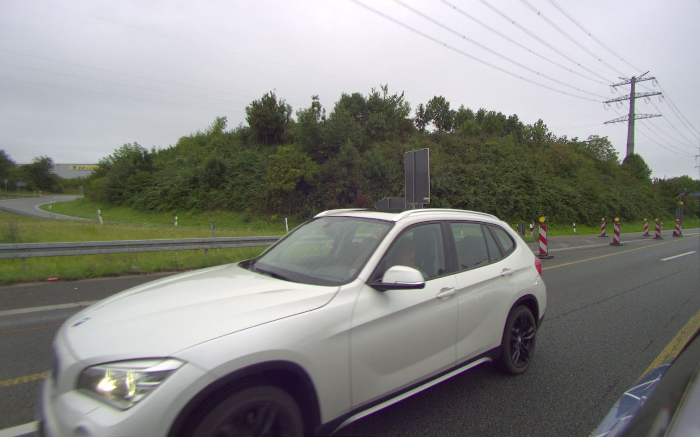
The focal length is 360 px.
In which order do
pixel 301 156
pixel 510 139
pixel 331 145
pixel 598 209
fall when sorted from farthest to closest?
pixel 510 139 → pixel 598 209 → pixel 331 145 → pixel 301 156

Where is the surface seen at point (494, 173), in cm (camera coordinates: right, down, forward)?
(1639, -435, 3983)

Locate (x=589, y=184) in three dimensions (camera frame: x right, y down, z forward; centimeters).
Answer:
(3110, -370, 4605)

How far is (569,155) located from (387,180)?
34.3 metres

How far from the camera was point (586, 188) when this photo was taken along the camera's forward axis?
4562cm

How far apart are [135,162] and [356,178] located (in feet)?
88.6

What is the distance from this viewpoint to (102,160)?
177 feet

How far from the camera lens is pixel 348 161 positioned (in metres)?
33.4

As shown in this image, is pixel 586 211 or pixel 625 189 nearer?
pixel 586 211

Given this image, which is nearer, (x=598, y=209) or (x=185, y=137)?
(x=598, y=209)

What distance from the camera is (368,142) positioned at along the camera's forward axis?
42.0m

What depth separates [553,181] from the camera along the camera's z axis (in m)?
44.7

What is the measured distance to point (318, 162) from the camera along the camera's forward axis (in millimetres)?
37666

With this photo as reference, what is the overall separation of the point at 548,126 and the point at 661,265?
68.0 metres

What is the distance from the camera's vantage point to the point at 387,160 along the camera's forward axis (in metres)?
35.0

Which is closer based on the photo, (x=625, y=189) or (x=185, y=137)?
(x=185, y=137)

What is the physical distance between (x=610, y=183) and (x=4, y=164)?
357ft

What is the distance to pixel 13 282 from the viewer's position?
7.51 meters

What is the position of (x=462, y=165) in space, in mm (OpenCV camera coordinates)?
(12143, -4858, 37461)

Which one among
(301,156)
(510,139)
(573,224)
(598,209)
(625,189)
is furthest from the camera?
(625,189)

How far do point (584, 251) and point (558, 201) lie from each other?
92.1ft

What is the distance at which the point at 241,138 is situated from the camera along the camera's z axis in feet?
157

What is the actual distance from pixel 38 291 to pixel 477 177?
36.4 m
